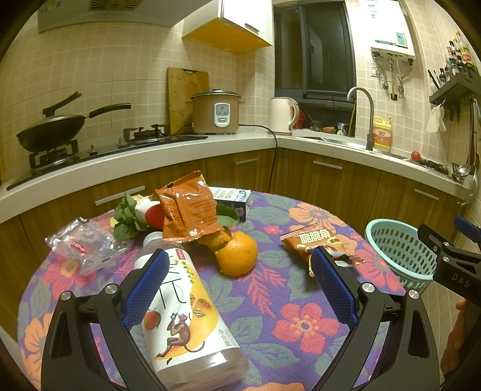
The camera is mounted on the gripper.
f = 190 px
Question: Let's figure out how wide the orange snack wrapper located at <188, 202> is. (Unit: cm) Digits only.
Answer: 6.7

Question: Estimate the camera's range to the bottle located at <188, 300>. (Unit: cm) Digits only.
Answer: 11.4

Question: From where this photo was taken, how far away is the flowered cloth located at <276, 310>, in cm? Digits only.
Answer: 16.6

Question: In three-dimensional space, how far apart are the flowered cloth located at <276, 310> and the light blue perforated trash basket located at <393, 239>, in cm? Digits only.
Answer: 51.5

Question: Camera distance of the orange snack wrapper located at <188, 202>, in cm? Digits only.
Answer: 22.9

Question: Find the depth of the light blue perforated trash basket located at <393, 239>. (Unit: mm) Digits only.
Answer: 427

